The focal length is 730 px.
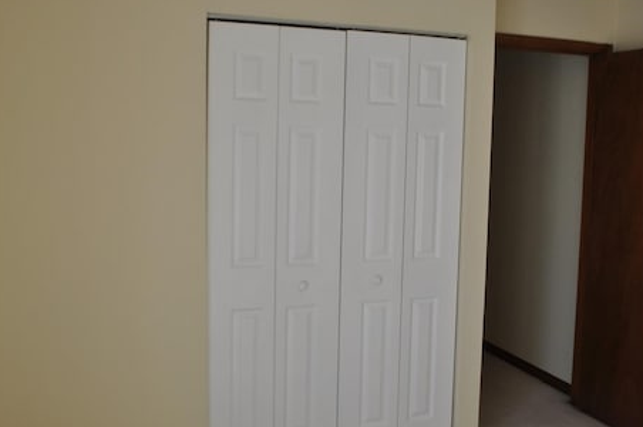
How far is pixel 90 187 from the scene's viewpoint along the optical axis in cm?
287

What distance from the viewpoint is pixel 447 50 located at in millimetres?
3330

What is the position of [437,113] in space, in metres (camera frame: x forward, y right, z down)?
(3.35, 0.54, -0.47)

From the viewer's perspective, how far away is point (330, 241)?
326cm

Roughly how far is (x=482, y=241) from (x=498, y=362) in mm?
1808

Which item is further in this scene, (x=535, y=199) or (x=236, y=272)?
(x=535, y=199)

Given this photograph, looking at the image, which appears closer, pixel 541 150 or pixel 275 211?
pixel 275 211

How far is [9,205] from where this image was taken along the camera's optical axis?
2.79 metres

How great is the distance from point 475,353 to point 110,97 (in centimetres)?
208

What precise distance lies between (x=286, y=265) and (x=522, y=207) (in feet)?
7.34

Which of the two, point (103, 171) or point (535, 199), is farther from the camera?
point (535, 199)

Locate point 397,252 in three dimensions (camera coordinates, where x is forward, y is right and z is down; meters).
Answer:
(3.38, 0.36, 0.18)

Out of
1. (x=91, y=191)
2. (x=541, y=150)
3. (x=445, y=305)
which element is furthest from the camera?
(x=541, y=150)

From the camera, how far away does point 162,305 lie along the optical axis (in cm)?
303

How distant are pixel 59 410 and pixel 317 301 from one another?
3.77ft

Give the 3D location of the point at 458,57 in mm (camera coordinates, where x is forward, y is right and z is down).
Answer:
(3354, 642, -728)

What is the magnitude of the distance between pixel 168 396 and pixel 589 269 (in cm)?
241

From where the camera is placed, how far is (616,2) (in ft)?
12.9

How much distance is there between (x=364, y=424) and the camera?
343cm

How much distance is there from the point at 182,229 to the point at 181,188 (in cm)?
17

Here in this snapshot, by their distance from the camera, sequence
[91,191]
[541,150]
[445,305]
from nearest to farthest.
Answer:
1. [91,191]
2. [445,305]
3. [541,150]

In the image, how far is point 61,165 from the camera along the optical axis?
2826 mm

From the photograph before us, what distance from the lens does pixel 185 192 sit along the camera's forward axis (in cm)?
299
